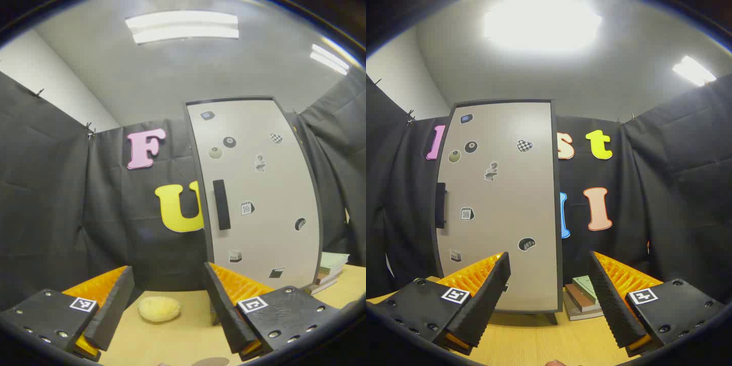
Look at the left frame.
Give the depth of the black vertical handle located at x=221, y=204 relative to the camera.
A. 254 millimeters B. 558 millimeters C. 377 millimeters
C
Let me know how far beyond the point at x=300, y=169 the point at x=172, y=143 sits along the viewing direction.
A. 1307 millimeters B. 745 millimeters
B
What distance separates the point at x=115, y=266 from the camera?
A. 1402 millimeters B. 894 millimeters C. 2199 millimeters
B
